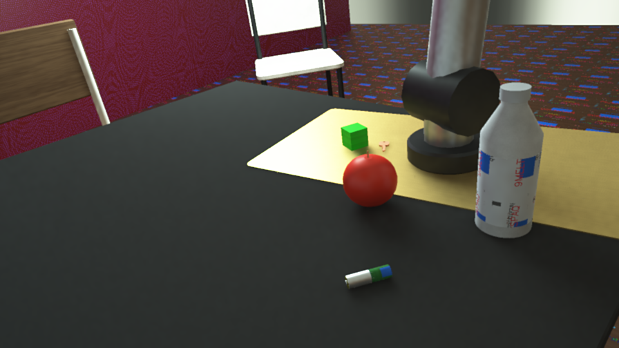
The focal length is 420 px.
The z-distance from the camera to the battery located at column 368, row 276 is 0.454 m.
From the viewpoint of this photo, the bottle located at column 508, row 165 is 0.455 m away.
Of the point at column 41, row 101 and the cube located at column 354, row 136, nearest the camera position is the cube located at column 354, row 136.
